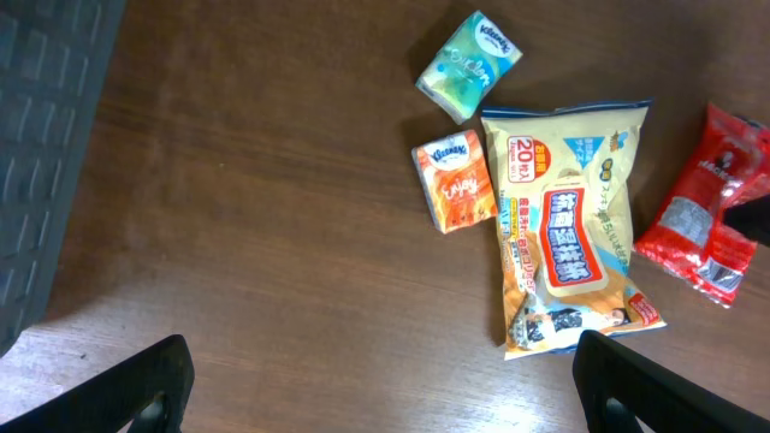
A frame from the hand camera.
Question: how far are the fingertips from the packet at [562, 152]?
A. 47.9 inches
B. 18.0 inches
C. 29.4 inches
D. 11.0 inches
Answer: D

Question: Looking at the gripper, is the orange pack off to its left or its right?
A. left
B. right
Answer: B

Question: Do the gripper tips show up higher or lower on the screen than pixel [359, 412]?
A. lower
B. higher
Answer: B

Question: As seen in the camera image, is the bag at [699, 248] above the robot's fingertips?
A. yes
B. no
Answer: A

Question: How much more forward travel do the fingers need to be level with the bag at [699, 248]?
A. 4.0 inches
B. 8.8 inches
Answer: B

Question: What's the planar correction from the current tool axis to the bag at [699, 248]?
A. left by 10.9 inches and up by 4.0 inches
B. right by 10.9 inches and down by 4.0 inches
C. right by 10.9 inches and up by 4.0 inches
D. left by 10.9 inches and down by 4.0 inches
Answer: B

